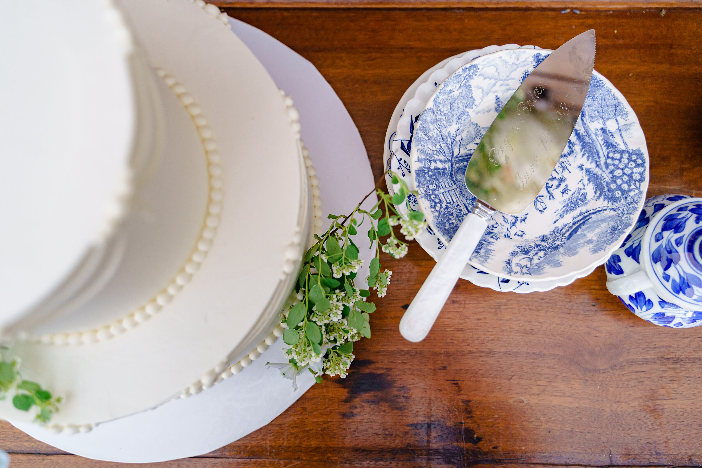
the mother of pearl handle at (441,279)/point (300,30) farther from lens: Point (300,30).
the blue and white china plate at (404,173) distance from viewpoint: 15 inches.
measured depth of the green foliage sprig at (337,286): 13 inches.
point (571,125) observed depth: 14 inches.
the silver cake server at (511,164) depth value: 14 inches.
